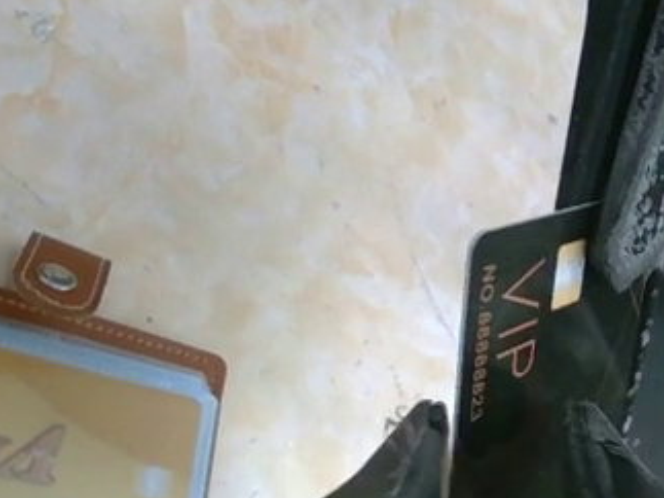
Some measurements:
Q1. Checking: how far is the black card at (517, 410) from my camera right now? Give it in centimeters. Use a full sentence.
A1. The distance between the lens and the black card at (517, 410) is 13.5 cm.

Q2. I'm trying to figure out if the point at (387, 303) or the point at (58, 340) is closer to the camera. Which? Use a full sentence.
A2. From the camera's viewpoint, the closer of the point at (387, 303) and the point at (58, 340) is the point at (58, 340).

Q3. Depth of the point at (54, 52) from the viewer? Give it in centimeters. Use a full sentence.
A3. Seen from the camera, the point at (54, 52) lies at a depth of 30.3 cm.

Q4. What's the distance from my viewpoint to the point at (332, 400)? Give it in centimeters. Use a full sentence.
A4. In camera coordinates, the point at (332, 400) has a depth of 30.4 cm.

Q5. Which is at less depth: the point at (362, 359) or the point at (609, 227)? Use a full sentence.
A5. Between the point at (609, 227) and the point at (362, 359), the nearer to the camera turns out to be the point at (609, 227).

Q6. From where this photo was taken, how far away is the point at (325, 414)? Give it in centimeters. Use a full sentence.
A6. The range from the camera to the point at (325, 414) is 30.0 cm.

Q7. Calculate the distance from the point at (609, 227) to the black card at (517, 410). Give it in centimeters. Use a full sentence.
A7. The distance from the point at (609, 227) to the black card at (517, 410) is 3.3 cm.

